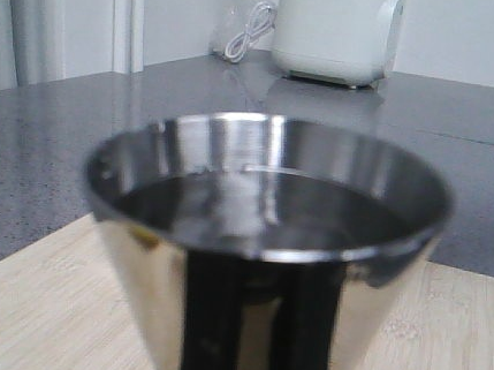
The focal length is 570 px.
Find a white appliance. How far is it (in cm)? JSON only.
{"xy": [336, 39], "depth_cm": 94.1}
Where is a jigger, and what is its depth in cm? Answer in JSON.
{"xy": [265, 238], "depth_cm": 10.6}
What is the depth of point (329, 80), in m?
0.983
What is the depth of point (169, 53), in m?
1.025
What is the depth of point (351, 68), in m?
0.951
